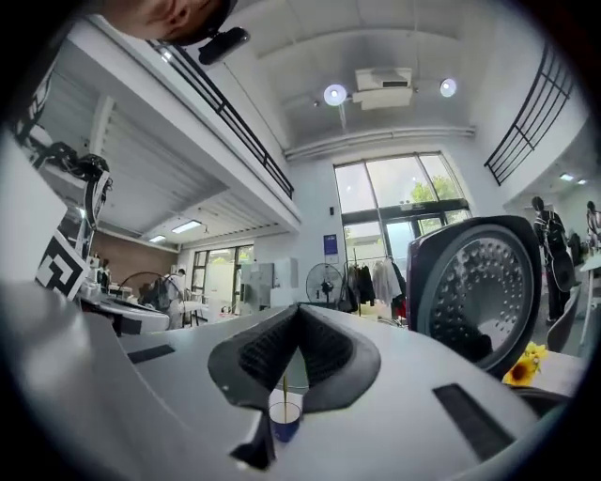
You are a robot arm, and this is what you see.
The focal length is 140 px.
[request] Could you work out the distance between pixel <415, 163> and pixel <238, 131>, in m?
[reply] 4.419 m
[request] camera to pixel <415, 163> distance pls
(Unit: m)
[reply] 3.084 m
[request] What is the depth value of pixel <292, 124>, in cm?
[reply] 361.5 cm
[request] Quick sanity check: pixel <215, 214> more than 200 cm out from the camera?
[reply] Yes
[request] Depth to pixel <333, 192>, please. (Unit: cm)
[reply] 345.2 cm
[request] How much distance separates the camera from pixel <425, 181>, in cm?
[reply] 287.3 cm
